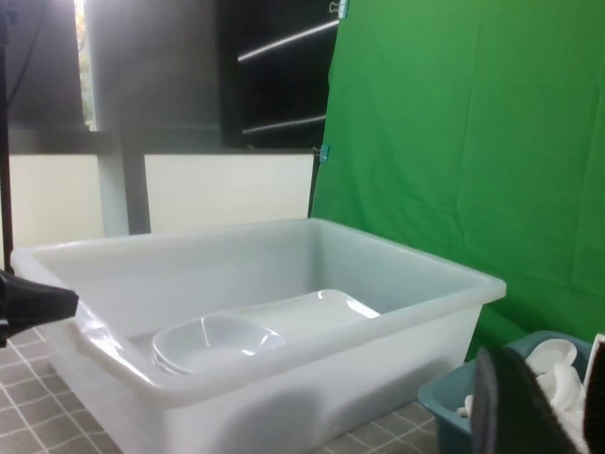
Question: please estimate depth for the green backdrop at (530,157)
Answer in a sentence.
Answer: The distance from the camera to the green backdrop at (530,157) is 28.8in.

